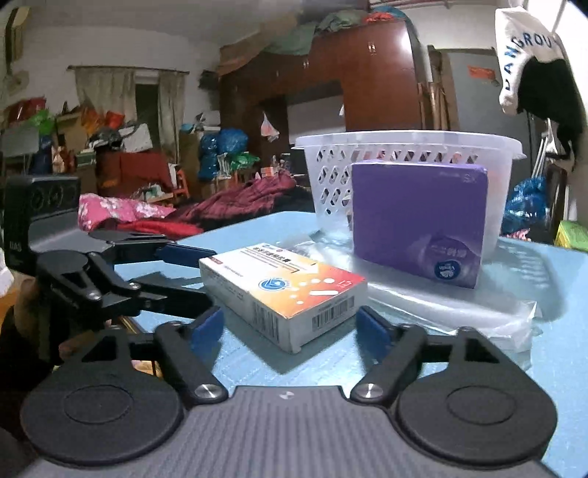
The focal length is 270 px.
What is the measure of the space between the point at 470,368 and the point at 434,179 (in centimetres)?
15.5

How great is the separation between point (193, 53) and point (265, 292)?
4528 millimetres

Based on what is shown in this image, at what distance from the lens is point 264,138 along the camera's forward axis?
3167 mm

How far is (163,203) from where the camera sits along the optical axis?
2.77 meters

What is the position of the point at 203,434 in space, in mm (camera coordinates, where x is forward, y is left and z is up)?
(43, 17, -37)

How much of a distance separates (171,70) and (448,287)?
14.110ft

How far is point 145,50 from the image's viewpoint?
2.71 metres

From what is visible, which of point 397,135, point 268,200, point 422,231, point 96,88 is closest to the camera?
point 422,231

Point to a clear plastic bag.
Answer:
[459, 309]

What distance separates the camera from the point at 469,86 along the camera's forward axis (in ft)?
6.05

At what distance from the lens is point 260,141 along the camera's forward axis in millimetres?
3165

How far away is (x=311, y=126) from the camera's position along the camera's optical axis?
3.18m

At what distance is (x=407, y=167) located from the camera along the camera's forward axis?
19.0 centimetres

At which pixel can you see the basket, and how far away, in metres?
(404, 146), 0.238 metres

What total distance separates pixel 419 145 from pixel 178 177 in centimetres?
366.3

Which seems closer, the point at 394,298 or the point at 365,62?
the point at 394,298

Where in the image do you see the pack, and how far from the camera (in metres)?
(419, 217), 0.191 metres

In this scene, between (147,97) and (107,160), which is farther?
(147,97)

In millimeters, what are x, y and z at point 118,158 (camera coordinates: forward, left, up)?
(2422, 1847, 932)

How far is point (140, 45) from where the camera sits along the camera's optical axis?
8.562ft
